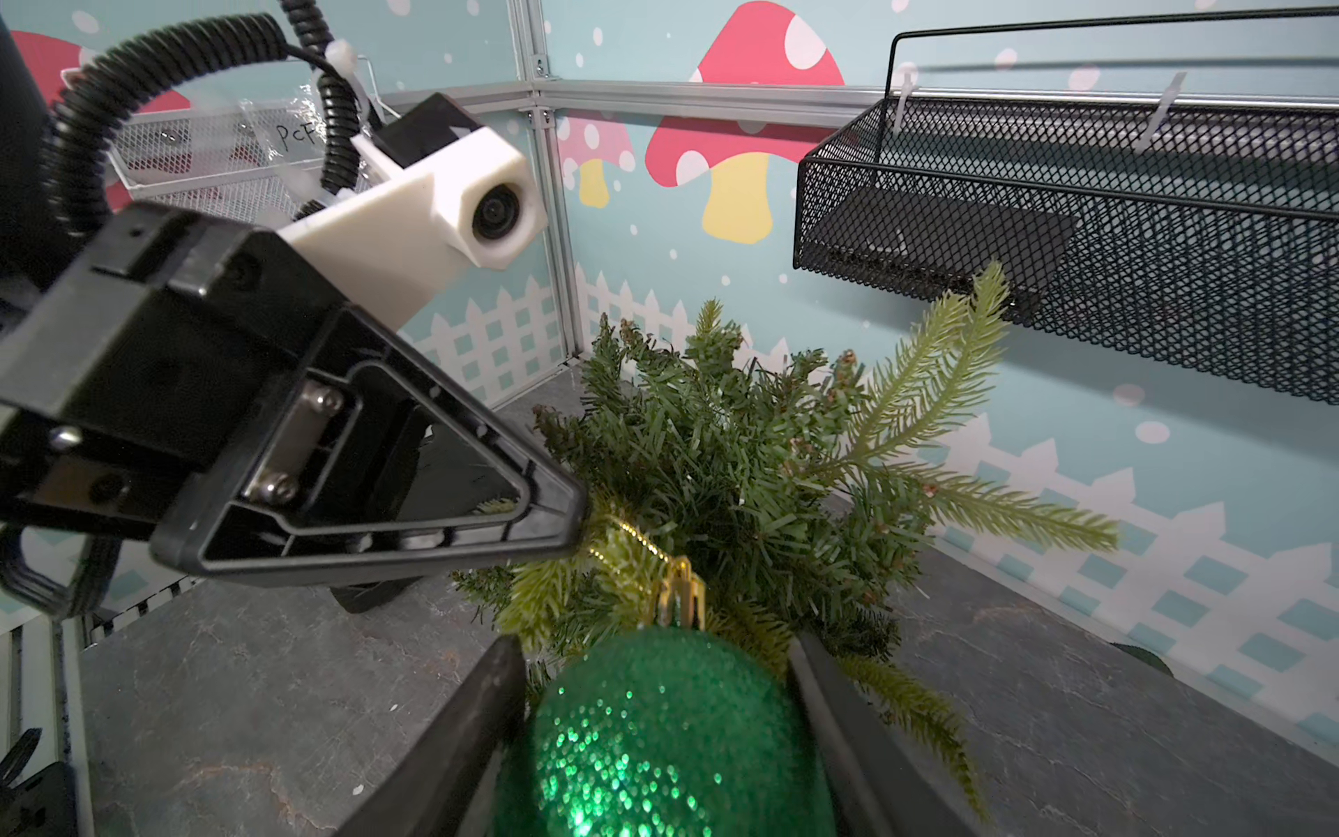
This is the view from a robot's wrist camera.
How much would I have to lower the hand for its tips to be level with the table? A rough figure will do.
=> About 37 cm.
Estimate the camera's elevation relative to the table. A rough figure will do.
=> About 47 cm.
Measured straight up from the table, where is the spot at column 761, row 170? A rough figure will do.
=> About 35 cm.
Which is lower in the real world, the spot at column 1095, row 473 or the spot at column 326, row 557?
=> The spot at column 1095, row 473.
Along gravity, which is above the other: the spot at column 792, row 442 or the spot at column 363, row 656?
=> The spot at column 792, row 442.
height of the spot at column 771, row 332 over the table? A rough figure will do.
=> About 16 cm.
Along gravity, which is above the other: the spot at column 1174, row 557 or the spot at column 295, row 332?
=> The spot at column 295, row 332.
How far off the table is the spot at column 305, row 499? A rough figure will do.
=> About 38 cm.
